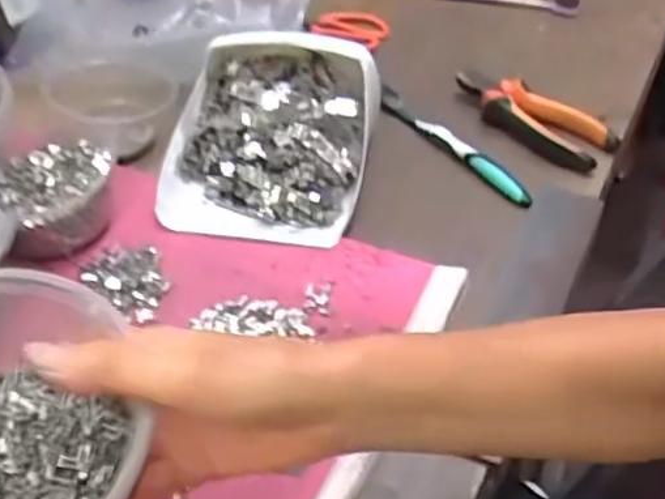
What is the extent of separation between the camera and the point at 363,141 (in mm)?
609

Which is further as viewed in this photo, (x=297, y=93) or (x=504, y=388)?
(x=297, y=93)

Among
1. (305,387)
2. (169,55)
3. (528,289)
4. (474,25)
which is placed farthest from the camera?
(474,25)

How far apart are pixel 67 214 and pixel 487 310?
29.9 cm

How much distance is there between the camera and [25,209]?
567 millimetres

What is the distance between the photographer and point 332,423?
32.5cm

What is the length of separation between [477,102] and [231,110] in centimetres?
21.4

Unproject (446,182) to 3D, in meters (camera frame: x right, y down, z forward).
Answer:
(0.091, -0.054, 0.629)

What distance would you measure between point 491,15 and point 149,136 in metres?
0.390

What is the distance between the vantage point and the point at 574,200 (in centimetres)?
61.0

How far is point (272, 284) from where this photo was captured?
55.1 centimetres

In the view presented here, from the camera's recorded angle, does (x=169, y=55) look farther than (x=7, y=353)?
Yes

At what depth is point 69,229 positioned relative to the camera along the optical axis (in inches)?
21.70

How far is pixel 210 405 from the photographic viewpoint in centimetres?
30.2

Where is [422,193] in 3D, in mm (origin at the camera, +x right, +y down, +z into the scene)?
(71, -44, 621)

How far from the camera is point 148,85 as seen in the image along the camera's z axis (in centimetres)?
69.2

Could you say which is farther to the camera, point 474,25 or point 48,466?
point 474,25

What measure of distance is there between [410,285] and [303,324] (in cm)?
7.9

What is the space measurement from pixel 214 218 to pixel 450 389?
0.309m

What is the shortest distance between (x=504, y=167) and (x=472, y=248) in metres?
0.089

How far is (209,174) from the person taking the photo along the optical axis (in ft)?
2.041

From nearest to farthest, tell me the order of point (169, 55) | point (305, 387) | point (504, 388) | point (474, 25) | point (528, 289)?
point (305, 387) → point (504, 388) → point (528, 289) → point (169, 55) → point (474, 25)

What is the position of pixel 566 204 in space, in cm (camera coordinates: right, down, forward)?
(18.1, -3.5, 60.8)
